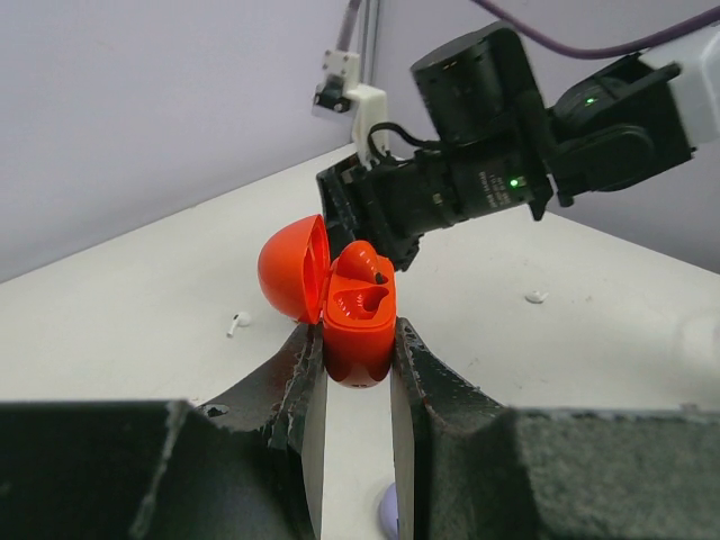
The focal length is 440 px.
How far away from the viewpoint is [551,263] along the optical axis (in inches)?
24.47

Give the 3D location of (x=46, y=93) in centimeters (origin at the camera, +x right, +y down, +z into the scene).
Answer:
(-33.9, -19.5, 47.1)

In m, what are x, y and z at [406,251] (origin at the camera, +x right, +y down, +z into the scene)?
(0.037, -0.018, 0.355)

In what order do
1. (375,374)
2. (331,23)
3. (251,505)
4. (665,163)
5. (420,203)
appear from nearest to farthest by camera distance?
(251,505)
(375,374)
(665,163)
(420,203)
(331,23)

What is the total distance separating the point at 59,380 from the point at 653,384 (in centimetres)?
58.3

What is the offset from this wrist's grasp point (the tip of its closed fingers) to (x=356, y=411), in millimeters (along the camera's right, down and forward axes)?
(-4, 106, 250)

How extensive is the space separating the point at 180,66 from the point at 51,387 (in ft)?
1.386

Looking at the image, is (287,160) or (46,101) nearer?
(46,101)

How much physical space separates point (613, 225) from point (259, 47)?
0.638 meters

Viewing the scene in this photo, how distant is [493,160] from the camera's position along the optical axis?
0.288m

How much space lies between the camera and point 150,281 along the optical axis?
51.6 centimetres

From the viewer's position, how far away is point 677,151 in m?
0.250

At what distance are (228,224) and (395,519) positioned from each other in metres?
0.455

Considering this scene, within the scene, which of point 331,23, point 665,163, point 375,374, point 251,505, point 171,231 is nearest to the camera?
point 251,505

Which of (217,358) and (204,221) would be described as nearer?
(217,358)

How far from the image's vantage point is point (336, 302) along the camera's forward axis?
0.417 feet

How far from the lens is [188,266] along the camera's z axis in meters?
0.546

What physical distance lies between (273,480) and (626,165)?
278 millimetres

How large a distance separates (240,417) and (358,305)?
0.210ft

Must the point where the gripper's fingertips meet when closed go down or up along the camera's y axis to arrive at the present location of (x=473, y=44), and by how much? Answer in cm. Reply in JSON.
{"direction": "up", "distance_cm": 14.5}

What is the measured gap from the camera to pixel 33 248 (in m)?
0.526

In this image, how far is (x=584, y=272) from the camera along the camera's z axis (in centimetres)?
61.1

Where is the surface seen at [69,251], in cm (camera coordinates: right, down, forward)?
(-37.5, -3.0, 56.2)

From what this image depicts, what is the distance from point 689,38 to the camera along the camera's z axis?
256 millimetres

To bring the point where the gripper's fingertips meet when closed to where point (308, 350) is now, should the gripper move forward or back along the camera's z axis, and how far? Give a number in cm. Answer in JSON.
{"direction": "back", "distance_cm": 3.9}

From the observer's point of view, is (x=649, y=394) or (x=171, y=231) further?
(x=171, y=231)

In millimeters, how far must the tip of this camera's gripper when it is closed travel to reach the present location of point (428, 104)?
180
